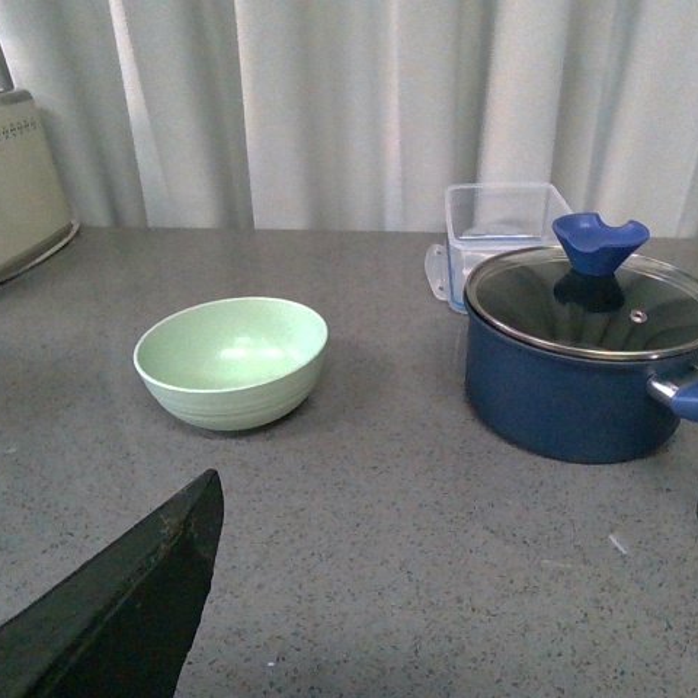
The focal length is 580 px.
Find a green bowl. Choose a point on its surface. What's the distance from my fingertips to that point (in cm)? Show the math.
Where the fingertips would meet: at (447, 486), depth ≈ 10.0 cm
Green bowl: at (229, 364), depth ≈ 46.6 cm
Ahead = object depth − fingertip depth = 46.6 − 10.0 = 36.6 cm
Right of the fingertips ≈ -14.7 cm
Down from the fingertips ≈ -1.6 cm
Straight-line distance = √(ahead² + right² + down²) = √(36.6² + (-14.7)² + (-1.6)²) = 39.5 cm
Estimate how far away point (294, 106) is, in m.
0.701
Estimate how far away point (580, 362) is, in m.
0.330
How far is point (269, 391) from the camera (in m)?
0.374
